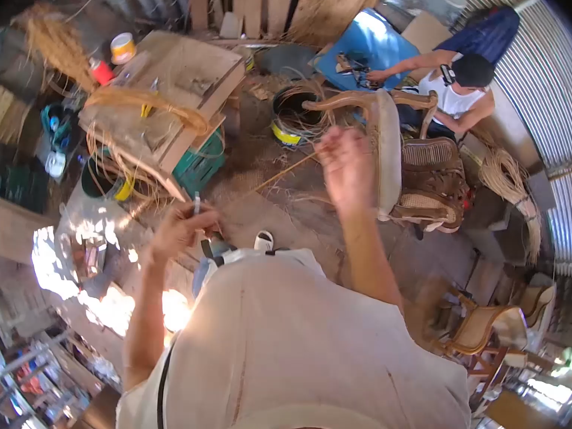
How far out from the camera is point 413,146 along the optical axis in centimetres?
125.2

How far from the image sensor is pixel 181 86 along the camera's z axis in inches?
24.30

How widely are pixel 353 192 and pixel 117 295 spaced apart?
169.7cm

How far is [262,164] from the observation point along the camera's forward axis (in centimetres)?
144.5

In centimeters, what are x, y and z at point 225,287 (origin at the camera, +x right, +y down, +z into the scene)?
(-8.6, 10.3, 30.6)

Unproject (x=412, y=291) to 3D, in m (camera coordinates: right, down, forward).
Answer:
(1.010, 0.589, 1.546)

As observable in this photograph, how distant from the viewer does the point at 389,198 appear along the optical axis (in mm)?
841

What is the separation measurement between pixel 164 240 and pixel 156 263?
0.039 m

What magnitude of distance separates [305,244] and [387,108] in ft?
3.088

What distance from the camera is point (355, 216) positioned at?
0.353 meters

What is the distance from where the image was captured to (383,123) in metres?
0.865

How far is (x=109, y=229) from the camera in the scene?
1.248 m

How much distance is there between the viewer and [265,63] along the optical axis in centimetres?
152.3

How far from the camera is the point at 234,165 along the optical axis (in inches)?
56.80

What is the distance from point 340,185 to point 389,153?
632mm

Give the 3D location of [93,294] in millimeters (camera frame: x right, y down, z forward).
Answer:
(-1493, 590, 1231)
